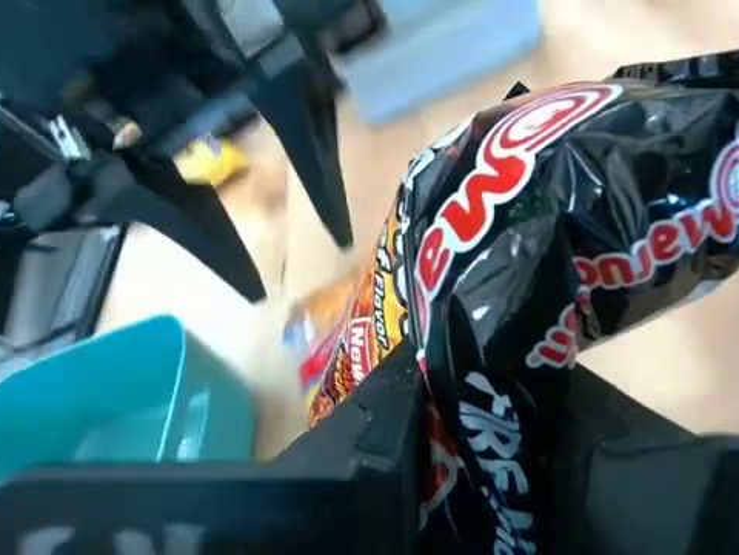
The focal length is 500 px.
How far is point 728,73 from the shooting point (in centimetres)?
7.5

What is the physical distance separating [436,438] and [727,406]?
18.9 cm

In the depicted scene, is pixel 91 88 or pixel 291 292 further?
pixel 291 292

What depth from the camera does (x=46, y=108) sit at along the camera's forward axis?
7.66 inches

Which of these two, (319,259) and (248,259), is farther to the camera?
(319,259)

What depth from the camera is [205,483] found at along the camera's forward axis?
0.037 meters

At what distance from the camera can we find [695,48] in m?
0.319

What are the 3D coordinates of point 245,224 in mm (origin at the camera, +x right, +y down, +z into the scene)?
(-116, -50, 485)

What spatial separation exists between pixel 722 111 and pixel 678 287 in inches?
1.02

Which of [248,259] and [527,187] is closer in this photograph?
[527,187]

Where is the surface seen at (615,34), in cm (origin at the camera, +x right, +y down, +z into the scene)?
(18.6, -18.4, 36.6)

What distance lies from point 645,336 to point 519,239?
0.202m

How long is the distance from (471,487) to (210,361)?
0.253 metres

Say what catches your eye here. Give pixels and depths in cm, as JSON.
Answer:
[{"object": "glossy dark packet", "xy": [593, 262], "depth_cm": 7.2}, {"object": "tray", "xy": [102, 407], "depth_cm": 39.6}]

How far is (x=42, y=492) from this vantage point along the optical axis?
0.038 metres

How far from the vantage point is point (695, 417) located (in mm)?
207

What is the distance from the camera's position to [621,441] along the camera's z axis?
59 millimetres

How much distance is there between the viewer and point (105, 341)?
0.344 meters
